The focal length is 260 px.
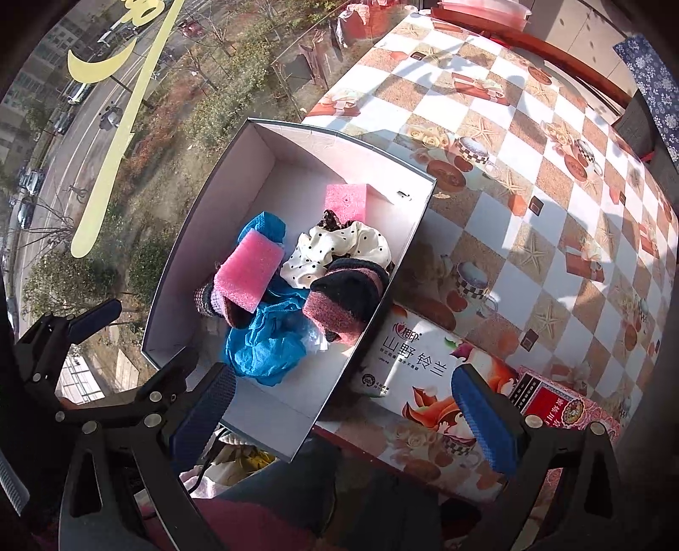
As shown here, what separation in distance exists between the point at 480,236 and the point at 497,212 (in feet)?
0.140

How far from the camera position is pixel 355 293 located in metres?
0.185

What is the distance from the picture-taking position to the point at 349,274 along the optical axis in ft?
0.602

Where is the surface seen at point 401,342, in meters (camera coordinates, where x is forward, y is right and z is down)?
(0.221, 0.052, 0.046)

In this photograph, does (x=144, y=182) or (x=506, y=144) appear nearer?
(x=506, y=144)

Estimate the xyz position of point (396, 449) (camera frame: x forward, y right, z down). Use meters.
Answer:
(0.276, 0.067, 0.197)

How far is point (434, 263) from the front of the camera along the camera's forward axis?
0.928 ft

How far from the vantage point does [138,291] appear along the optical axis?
3.543ft

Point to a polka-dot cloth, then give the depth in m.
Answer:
(340, 250), 0.221 m

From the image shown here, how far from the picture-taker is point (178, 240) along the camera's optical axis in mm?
217

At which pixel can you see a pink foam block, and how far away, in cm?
(248,274), 21.5 cm

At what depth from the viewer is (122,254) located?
1.125 metres

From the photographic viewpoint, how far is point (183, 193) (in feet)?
3.515

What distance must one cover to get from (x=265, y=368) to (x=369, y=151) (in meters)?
0.226

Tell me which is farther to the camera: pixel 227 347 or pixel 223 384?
pixel 227 347

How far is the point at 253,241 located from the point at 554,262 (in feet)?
1.186

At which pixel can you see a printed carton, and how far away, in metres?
[425,360], 0.217 metres

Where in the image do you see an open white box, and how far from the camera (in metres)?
(204,237), 0.256 metres

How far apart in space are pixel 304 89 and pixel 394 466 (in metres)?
1.470

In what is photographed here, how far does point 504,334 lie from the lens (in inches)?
10.49

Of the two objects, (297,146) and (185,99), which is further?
(185,99)

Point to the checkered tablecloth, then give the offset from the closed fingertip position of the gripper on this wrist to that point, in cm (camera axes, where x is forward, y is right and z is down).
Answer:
(531, 170), offset (13.7, 26.1, -20.3)

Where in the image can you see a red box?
(560, 407)
